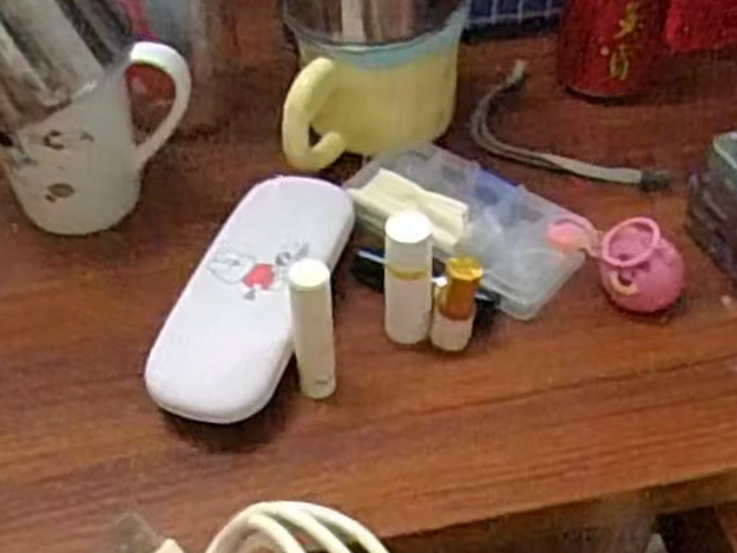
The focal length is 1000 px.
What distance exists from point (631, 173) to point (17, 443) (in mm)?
361

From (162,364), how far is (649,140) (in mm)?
323

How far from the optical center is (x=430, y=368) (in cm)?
48.0

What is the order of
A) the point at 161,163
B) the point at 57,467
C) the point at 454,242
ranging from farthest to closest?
the point at 161,163 > the point at 454,242 > the point at 57,467

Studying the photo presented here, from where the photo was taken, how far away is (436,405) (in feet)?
1.519

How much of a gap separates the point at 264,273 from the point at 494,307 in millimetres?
119

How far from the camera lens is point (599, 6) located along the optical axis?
581 millimetres

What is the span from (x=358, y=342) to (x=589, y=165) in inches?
7.43

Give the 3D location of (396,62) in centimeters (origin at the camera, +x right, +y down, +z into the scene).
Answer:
(1.5, -11.8, 55.0)

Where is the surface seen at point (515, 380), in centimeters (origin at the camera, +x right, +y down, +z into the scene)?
(6.9, 4.9, 47.0)

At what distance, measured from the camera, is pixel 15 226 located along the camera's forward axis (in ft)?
1.875

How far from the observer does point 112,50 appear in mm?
493

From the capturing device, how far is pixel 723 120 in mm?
599

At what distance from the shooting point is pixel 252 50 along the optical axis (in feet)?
1.981

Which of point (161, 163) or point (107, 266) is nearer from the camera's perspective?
point (107, 266)

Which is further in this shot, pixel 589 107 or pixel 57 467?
pixel 589 107

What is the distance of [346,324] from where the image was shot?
0.500 m

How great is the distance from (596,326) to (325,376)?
0.139 meters

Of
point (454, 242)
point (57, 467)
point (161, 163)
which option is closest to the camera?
point (57, 467)

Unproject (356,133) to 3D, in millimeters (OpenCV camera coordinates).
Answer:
(-7, -82, 570)

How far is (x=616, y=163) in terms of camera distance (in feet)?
1.928

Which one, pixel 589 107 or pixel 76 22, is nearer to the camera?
pixel 76 22

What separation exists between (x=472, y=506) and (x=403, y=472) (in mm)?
34
